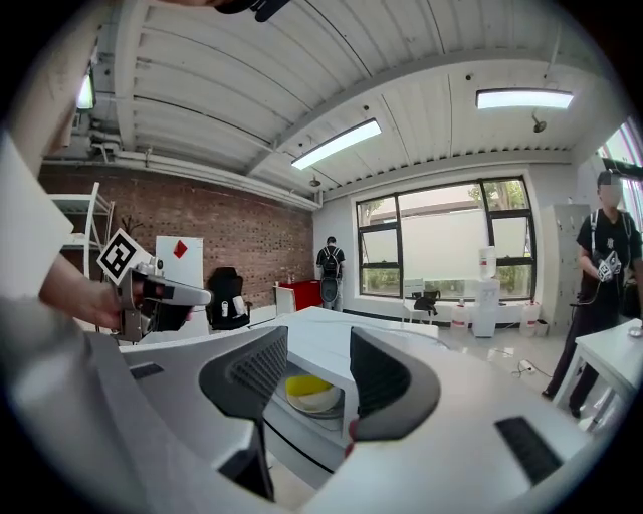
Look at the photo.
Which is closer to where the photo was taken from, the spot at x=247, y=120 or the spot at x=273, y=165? The spot at x=247, y=120.
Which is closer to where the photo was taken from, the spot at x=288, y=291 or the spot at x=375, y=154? The spot at x=375, y=154.
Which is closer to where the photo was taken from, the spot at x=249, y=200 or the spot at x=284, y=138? The spot at x=284, y=138.
